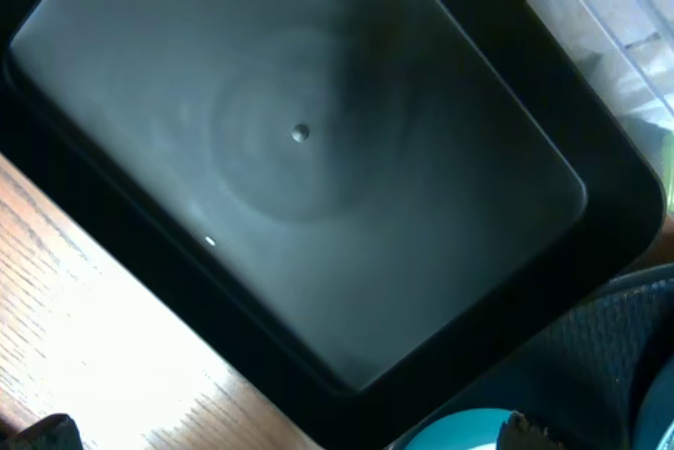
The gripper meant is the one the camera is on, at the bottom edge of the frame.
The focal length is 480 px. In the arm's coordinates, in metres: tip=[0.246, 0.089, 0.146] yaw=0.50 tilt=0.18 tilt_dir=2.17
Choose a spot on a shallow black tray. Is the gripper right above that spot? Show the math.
Shallow black tray: at (393, 199)
Going straight down, the gripper lands at: (295, 248)
Offset right in the picture ≈ 0.048 m
Offset up in the picture ≈ 0.026 m
Picture right, in the arm's axes = (cos(yaw), sin(yaw)) = (cos(0.50), sin(0.50)) = (0.878, 0.479)
Picture up, in the arm's axes = (-sin(yaw), cos(yaw)) = (-0.479, 0.878)
Move = offset right * picture right + offset up * picture up = 0.048 * (0.878, 0.479) + 0.026 * (-0.479, 0.878) = (0.030, 0.046) m
Target = tip + move = (0.246, 0.089) + (0.030, 0.046) = (0.276, 0.135) m
Length of the move = sqrt(0.030^2 + 0.046^2) = 0.055 m
Lined up (within 0.02 m)? 0.055 >= 0.02, so no
